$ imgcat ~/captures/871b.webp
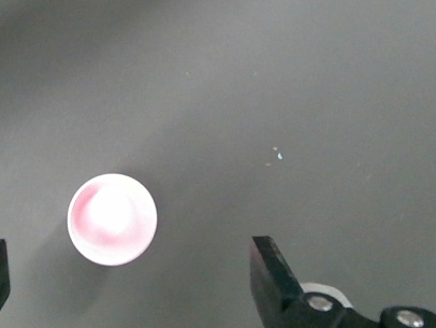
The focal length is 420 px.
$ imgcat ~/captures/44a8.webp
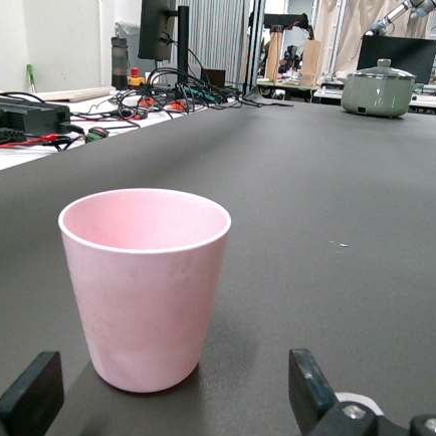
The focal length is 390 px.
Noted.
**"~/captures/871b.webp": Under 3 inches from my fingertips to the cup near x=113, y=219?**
no

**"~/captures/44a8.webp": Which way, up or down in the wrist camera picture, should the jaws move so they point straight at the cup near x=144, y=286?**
up

